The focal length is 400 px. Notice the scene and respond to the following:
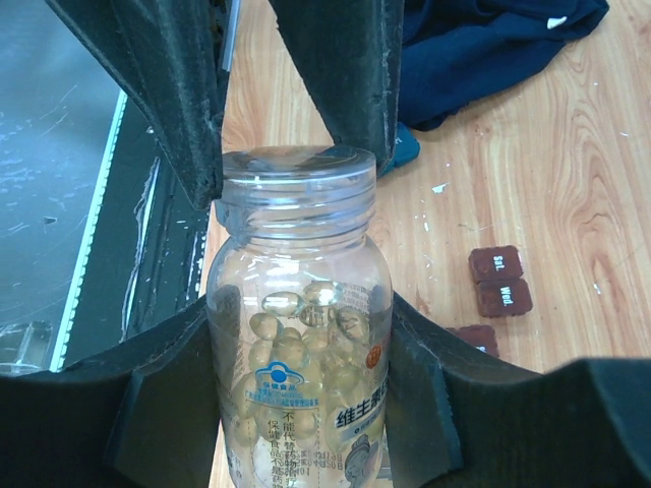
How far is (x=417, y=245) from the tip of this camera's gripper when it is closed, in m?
0.235

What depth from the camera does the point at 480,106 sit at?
411 millimetres

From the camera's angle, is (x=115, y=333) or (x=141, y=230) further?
(x=141, y=230)

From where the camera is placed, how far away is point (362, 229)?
0.300 ft

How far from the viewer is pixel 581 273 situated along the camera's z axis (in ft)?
1.121

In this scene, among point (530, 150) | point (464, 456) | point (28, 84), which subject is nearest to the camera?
point (464, 456)

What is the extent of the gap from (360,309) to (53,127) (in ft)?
1.643

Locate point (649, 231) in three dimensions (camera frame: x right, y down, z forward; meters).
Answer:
(0.292, -0.009, 0.349)

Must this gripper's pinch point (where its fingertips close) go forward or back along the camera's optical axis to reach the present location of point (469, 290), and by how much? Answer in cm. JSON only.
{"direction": "forward", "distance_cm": 19.6}

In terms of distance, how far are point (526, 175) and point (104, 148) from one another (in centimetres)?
44.1

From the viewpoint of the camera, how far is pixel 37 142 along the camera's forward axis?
442 millimetres

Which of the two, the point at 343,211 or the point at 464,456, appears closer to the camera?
the point at 464,456

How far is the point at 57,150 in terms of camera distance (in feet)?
1.431

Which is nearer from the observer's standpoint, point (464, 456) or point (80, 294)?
point (464, 456)

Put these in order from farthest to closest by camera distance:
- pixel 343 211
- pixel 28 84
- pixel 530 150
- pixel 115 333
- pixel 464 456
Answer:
pixel 28 84 > pixel 530 150 > pixel 115 333 > pixel 343 211 > pixel 464 456

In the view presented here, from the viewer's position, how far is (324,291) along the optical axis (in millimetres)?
85

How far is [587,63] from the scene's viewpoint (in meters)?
0.418

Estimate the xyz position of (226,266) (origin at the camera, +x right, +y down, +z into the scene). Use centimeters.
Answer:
(-2.2, 0.6, 9.2)

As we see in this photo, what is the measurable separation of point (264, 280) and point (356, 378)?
3.3cm

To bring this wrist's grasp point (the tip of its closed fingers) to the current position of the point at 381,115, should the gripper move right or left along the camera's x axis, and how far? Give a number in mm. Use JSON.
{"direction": "right", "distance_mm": 21}

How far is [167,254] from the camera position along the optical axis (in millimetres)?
383

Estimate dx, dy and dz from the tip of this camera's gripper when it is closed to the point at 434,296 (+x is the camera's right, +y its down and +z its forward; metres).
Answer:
(0.105, 0.029, 0.197)

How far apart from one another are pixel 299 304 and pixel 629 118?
0.457m

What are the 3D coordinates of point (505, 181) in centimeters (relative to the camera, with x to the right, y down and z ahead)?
(17.5, -5.8, 37.9)

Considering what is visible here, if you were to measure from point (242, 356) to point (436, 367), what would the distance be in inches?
1.75

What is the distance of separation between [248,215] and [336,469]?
0.069 metres

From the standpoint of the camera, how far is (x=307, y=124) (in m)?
0.422
